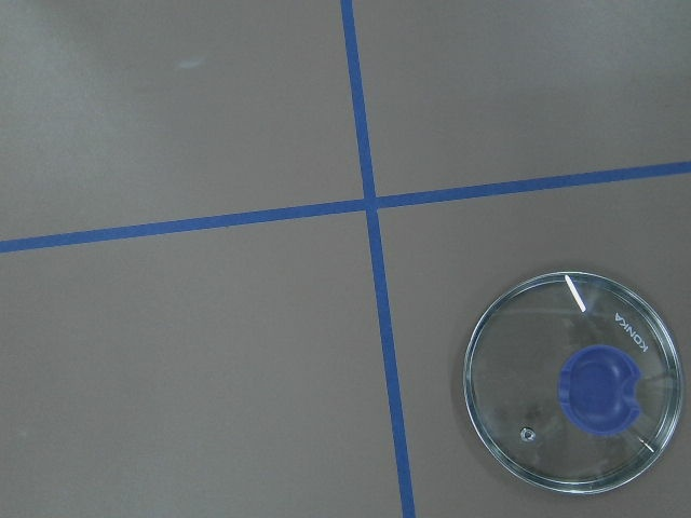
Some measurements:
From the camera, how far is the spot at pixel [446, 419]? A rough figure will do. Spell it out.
Sixteen inches.

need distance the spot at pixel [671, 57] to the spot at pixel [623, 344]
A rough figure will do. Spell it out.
Ten inches.

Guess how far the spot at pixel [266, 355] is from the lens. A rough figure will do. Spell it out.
Seventeen inches.

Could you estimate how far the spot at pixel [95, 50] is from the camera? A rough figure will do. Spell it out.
Eighteen inches.

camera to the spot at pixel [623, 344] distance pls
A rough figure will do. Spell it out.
Sixteen inches.

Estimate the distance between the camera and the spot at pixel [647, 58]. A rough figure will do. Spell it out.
Seventeen inches.

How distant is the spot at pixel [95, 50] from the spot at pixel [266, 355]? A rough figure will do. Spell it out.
Twelve inches.

